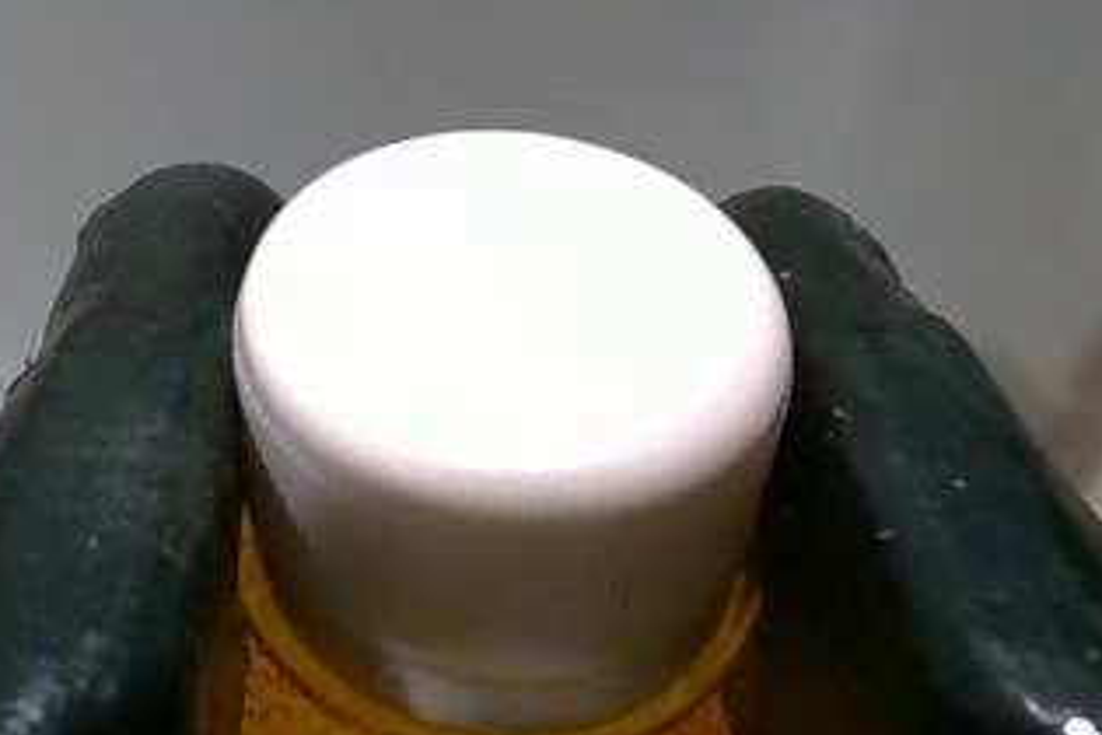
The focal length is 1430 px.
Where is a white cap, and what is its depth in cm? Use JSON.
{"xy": [512, 348], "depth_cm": 7.0}
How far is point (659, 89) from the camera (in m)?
0.220
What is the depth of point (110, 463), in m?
0.064
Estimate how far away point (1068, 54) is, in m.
0.182
